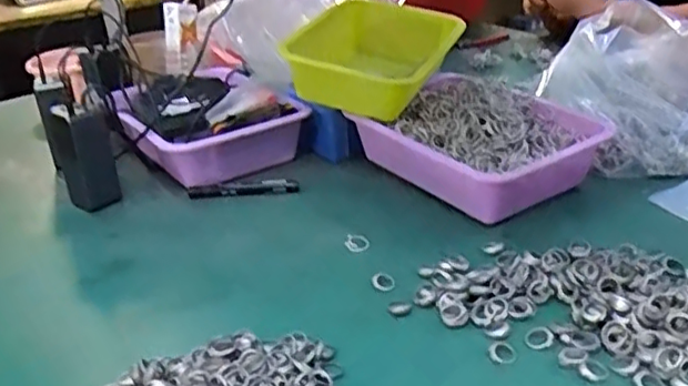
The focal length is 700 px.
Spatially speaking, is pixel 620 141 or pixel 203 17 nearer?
pixel 620 141

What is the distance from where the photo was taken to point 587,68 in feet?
2.98

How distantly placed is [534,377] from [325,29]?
0.64 m

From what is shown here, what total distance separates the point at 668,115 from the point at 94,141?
2.451 ft

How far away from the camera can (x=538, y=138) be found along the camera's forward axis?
2.807 feet

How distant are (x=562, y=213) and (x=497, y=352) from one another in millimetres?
280

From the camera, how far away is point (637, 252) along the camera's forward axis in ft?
2.33

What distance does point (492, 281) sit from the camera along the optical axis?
678 mm

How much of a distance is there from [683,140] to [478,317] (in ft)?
1.40

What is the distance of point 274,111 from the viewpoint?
0.94 m

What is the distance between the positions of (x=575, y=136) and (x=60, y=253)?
0.62 meters

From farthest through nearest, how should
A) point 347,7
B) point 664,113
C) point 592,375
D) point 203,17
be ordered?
1. point 203,17
2. point 347,7
3. point 664,113
4. point 592,375

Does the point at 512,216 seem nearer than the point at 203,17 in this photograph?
Yes

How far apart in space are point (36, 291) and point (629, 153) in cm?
73.0

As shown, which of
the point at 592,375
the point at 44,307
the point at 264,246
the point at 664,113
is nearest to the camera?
the point at 592,375

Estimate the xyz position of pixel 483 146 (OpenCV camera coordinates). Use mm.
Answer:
(168, -56, 839)

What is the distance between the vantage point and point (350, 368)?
59.8 cm

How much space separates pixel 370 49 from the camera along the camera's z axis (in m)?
1.09

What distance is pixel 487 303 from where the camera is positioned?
650mm

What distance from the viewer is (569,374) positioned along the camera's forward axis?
22.43 inches

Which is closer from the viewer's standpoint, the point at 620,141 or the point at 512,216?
the point at 512,216

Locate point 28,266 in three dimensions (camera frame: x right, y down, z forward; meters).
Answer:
(-0.353, 0.083, 0.778)

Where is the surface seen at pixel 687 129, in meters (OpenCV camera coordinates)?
(0.432, -0.080, 0.874)
